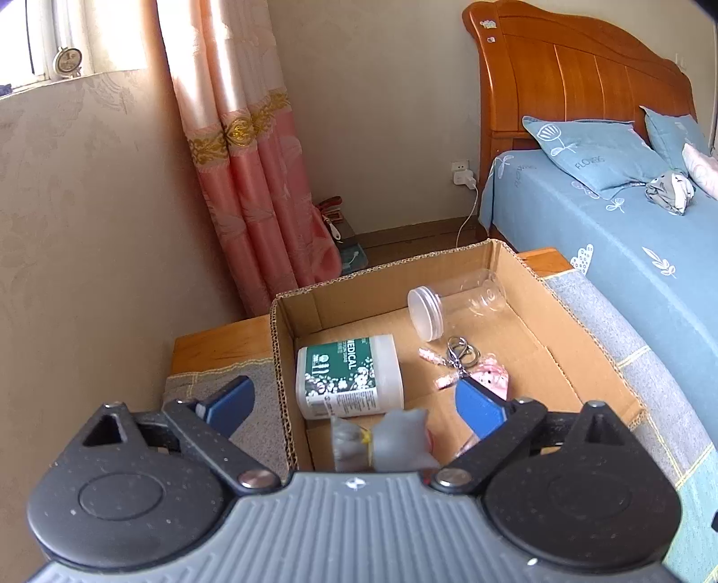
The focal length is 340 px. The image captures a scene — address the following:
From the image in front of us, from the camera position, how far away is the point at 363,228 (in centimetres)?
141.3

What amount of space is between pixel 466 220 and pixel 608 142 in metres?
0.738

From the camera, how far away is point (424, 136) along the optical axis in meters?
1.185

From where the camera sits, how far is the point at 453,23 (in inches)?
34.61

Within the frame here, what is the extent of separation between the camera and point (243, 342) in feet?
1.228

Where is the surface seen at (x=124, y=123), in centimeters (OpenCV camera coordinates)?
(-30.6, -23.7, 32.0)

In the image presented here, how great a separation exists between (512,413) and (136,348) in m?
0.365

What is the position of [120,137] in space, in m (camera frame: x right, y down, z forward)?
(-0.301, -0.210, 0.312)

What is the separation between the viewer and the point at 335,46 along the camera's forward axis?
908mm

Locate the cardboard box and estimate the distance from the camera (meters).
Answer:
(557, 329), 0.268 meters

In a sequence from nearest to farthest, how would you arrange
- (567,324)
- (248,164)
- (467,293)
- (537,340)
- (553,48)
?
1. (567,324)
2. (537,340)
3. (467,293)
4. (248,164)
5. (553,48)

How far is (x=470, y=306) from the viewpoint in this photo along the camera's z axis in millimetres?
356

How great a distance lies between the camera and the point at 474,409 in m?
0.119

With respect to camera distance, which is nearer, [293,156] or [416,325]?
[416,325]

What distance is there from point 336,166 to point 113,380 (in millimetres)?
1132

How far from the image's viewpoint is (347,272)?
109.3cm

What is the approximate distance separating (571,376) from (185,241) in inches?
22.52

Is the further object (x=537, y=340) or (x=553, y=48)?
(x=553, y=48)
